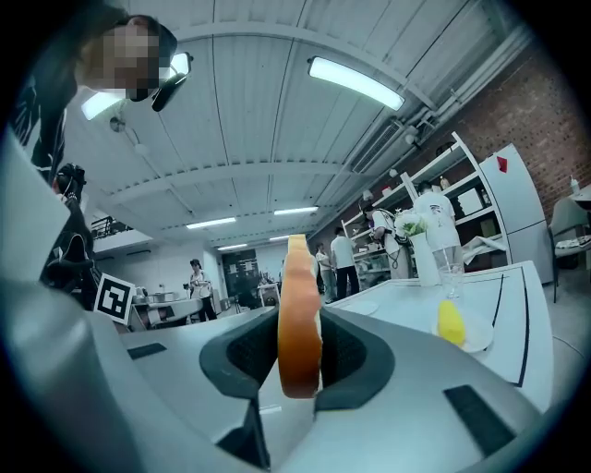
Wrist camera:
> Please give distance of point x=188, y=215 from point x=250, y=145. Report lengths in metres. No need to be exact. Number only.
2.7
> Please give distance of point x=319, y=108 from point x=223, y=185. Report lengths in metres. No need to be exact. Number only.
2.2
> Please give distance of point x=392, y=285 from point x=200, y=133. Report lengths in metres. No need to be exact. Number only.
2.6
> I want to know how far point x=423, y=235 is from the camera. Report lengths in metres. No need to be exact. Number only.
0.5
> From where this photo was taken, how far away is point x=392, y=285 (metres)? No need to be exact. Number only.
0.7
